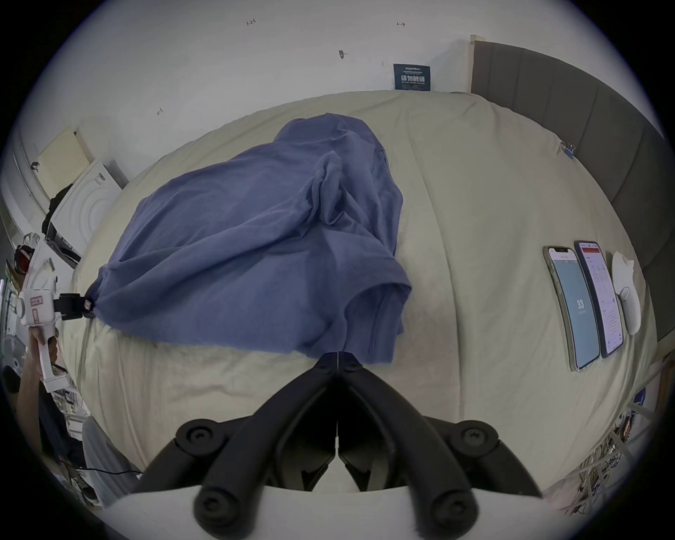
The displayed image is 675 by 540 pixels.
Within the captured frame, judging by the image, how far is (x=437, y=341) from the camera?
132 millimetres

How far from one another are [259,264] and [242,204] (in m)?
0.113

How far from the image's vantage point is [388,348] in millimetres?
130

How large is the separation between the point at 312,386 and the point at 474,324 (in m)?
0.133

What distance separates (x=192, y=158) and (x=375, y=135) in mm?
548

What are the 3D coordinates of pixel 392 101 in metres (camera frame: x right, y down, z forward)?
(0.153, -0.469, 0.411)

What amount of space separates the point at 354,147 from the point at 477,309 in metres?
0.242

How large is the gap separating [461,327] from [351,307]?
0.089 metres

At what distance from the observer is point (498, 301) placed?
0.444ft

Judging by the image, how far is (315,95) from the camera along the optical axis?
2.214 ft

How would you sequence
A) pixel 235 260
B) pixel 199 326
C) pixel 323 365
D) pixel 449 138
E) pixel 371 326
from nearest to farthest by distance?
pixel 323 365 → pixel 371 326 → pixel 199 326 → pixel 235 260 → pixel 449 138

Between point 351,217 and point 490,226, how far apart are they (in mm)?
151

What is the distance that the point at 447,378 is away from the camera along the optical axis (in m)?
0.117

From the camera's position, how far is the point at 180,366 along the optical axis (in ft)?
0.478

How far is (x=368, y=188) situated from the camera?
20.0 cm

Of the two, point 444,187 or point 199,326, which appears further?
point 444,187

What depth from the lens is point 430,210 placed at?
19.2 centimetres

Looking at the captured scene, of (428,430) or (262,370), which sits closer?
(428,430)

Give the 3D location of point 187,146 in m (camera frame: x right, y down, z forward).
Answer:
(-0.681, -0.561, 0.615)

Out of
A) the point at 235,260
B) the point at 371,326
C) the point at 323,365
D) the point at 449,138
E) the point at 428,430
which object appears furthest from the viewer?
the point at 449,138

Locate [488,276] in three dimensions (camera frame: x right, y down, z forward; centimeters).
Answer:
(13.6, 0.6, 14.7)

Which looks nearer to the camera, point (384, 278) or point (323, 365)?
point (323, 365)

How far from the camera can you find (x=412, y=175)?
0.732 feet
